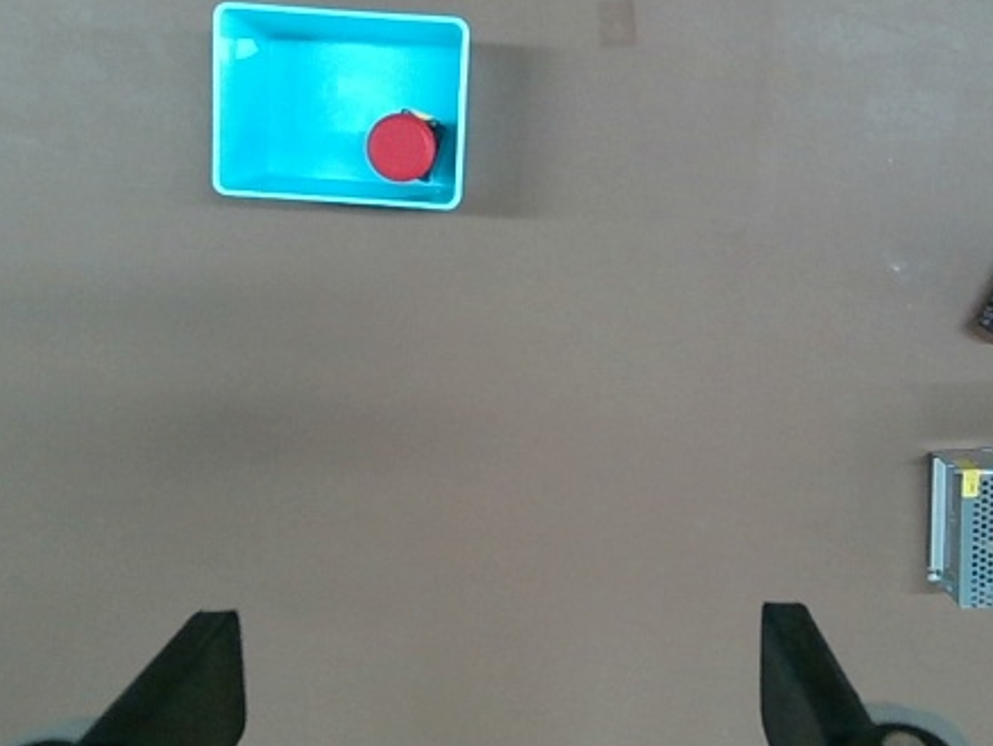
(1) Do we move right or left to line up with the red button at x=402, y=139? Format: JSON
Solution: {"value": "left"}
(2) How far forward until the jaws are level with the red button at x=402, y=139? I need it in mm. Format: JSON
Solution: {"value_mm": 341}
